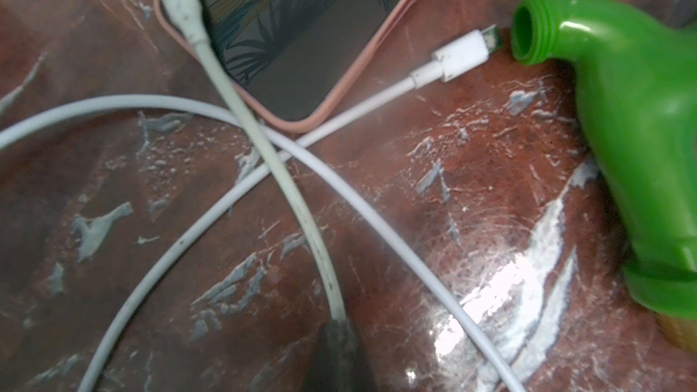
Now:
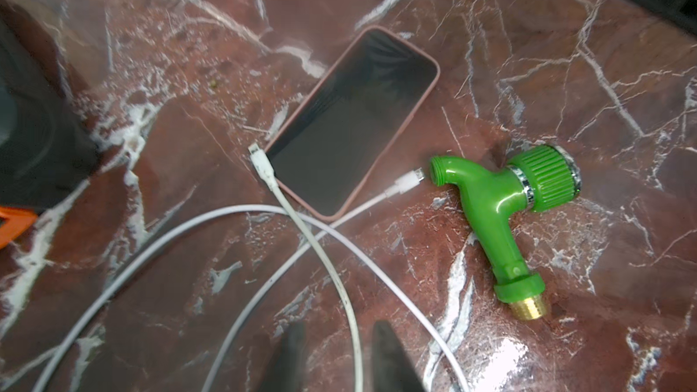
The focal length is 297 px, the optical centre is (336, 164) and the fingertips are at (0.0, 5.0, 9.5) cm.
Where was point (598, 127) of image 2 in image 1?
out of view
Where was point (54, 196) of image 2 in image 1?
out of view
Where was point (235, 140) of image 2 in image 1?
out of view
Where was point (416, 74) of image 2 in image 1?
out of view
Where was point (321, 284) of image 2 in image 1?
[279, 251]
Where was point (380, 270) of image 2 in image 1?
[392, 230]
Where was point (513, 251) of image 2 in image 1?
out of view
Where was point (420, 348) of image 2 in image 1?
[460, 371]
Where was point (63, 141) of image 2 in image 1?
out of view
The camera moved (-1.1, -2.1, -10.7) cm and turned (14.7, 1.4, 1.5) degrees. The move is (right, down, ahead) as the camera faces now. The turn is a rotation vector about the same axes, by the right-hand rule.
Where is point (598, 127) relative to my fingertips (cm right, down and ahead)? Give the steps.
Match in image 1: out of view, so can't triangulate
Estimated depth ~ 23.2 cm
Right of the camera = (x - centre x) * depth / focal length = (598 - 336) * 23.2 / 297 = 20.5 cm
Down from the camera = (y - centre y) * depth / focal length = (127 - 164) * 23.2 / 297 = -2.9 cm
Offset = (right, down, depth) - fingertips = (20.5, -2.9, 23.2) - (0.0, 5.0, 9.5) = (20.5, -7.9, 13.7) cm
Between the fingers? no
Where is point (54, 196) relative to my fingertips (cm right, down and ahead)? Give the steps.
Match in image 1: out of view, so can't triangulate
Estimated depth ~ 20.6 cm
Right of the camera = (x - centre x) * depth / focal length = (54 - 336) * 20.6 / 297 = -19.6 cm
Down from the camera = (y - centre y) * depth / focal length = (196 - 164) * 20.6 / 297 = 2.2 cm
Offset = (right, down, depth) - fingertips = (-19.6, 2.2, 20.6) - (0.0, 5.0, 9.5) = (-19.6, -2.8, 11.1) cm
Between the fingers? no
